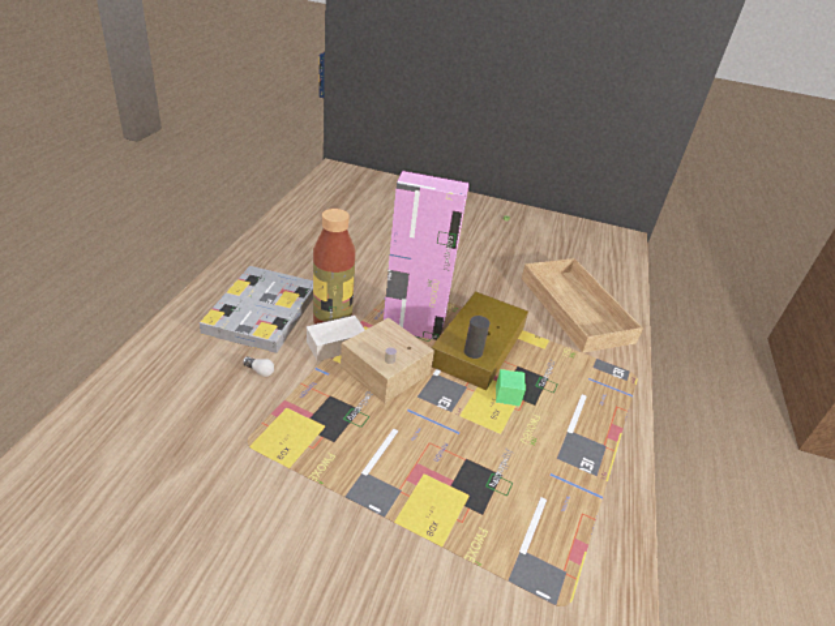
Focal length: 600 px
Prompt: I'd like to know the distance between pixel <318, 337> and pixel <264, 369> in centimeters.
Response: Around 7.5 cm.

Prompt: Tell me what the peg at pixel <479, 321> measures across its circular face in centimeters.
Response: Around 2.2 cm.

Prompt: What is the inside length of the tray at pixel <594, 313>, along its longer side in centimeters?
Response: Around 16.5 cm.

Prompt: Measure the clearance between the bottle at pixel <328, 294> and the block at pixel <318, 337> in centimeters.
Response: Around 0.6 cm.

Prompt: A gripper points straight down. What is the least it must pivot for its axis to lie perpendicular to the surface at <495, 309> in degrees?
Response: Around 0 degrees.

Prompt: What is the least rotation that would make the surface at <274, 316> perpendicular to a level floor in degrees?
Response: Around 90 degrees.

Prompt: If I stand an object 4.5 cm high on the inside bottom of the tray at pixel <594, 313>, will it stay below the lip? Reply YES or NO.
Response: NO.

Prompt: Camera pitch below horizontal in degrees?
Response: Around 38 degrees.

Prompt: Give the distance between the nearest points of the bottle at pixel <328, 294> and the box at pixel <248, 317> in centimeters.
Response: Around 1.4 cm.

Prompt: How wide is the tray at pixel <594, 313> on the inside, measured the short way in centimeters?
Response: Around 8.2 cm.

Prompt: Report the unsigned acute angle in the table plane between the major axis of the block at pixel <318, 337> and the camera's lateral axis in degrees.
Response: Around 28 degrees.

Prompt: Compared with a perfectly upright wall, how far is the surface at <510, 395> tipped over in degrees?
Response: Around 0 degrees.

